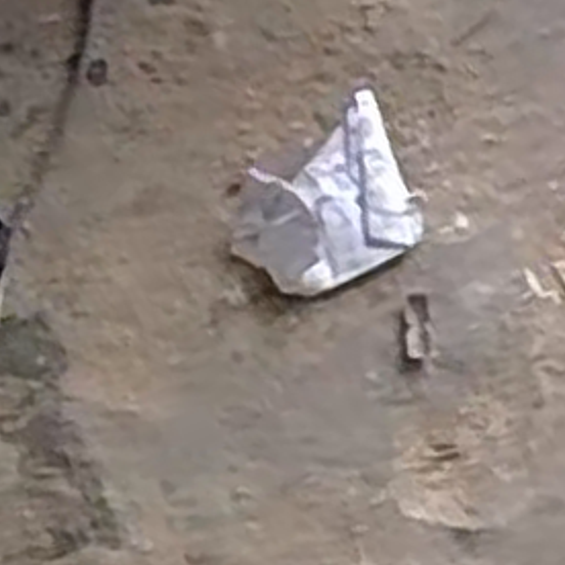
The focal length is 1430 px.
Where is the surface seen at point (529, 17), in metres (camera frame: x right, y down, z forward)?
(0.182, -0.196, 1.072)

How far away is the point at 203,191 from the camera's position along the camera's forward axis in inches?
40.14

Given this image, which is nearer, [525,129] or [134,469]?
[134,469]

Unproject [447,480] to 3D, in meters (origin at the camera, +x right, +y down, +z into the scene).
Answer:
(0.106, 0.128, 0.952)

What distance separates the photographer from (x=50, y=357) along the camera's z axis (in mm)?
972

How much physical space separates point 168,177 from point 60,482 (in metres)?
0.230

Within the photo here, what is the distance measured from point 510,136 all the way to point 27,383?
38.6cm

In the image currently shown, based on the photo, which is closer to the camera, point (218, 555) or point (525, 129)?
point (218, 555)

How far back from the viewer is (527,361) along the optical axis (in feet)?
3.216

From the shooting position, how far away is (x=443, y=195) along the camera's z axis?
101.8cm

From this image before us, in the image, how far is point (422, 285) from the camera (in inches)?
39.15

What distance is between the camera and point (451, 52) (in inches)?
41.72

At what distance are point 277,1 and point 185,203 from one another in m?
0.175

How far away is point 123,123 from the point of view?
3.382 ft

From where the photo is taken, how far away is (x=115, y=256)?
100.2 cm

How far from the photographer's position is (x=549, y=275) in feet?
3.294

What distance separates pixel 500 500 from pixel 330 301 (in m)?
0.172

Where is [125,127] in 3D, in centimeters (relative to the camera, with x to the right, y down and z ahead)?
(-11.3, -11.2, 103.0)

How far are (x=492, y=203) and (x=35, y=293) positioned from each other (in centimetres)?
32.5

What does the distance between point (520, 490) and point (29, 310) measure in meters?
0.348
